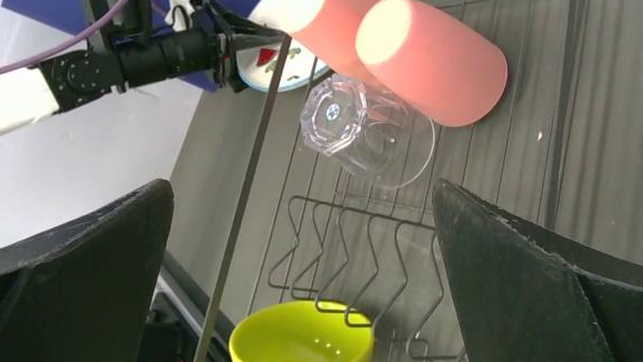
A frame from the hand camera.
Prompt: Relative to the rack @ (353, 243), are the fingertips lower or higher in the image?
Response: higher

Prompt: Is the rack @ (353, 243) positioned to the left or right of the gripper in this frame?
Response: right

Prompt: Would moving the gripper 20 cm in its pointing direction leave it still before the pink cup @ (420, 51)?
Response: no

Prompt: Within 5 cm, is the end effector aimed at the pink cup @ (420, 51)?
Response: no

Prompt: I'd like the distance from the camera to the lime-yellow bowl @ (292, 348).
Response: about 36.8 cm

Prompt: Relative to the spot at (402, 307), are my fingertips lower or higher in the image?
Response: higher

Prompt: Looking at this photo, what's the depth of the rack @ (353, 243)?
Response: about 42.7 cm

